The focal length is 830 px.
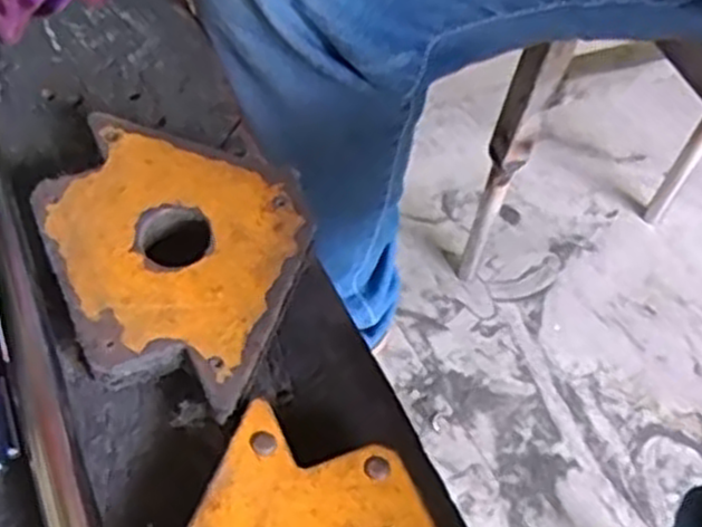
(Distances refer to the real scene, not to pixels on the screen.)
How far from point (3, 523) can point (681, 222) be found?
0.809 meters

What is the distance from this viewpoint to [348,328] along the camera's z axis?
13.13 inches

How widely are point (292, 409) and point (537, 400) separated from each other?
0.512 meters

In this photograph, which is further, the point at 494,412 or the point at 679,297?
the point at 679,297

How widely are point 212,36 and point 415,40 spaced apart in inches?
4.04

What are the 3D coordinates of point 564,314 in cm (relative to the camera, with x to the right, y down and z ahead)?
(20.8, 5.2, 84.3)

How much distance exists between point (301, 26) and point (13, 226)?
16.4 centimetres

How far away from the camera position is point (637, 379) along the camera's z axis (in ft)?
2.660

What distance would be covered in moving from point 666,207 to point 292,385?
708 millimetres

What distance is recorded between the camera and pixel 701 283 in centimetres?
88.4

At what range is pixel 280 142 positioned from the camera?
1.558 feet

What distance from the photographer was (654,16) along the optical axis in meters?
0.427

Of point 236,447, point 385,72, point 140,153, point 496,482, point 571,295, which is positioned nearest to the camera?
point 236,447

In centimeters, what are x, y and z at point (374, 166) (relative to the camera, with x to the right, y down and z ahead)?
(1.3, -5.7, 51.2)

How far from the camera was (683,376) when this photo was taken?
81.8 cm

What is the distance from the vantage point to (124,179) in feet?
1.120

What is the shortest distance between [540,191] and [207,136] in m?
0.607

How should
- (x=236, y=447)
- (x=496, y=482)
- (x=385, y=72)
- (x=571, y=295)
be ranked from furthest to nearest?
(x=571, y=295)
(x=496, y=482)
(x=385, y=72)
(x=236, y=447)

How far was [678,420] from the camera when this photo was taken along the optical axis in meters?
0.790

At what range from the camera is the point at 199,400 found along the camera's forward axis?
11.75 inches

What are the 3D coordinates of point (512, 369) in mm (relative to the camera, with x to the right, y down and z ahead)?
(151, 101, 800)

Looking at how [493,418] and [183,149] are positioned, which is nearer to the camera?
[183,149]

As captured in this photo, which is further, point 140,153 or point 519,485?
point 519,485
